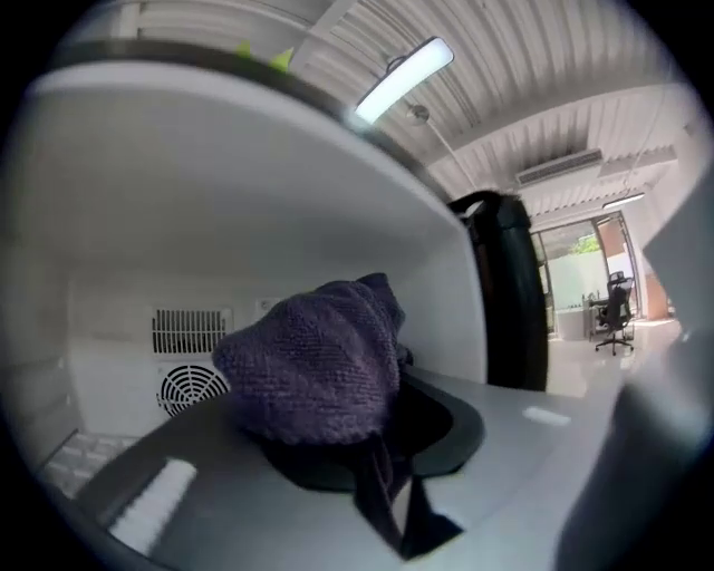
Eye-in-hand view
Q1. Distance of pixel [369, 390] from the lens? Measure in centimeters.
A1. 6.5 cm.

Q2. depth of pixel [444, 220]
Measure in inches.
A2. 3.1 in.

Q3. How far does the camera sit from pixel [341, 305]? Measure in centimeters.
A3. 7.8 cm.

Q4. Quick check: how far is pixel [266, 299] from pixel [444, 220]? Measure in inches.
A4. 7.9 in.

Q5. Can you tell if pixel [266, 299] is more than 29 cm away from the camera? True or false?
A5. False.

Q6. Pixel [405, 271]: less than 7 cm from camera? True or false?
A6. False.

